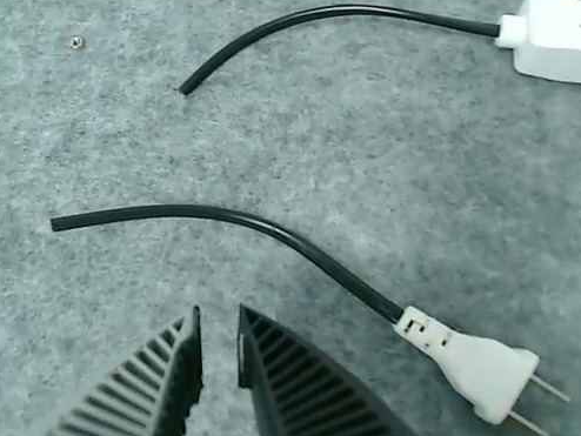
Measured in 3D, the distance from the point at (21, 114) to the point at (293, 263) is 10.3 centimetres.
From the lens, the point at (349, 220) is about 16.5 centimetres away.
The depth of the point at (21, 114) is 17.3 centimetres.
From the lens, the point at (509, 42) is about 17.5 centimetres away.
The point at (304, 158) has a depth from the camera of 17.0 centimetres.
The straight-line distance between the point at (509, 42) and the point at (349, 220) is 7.5 centimetres.
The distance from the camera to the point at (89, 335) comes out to 15.3 centimetres.
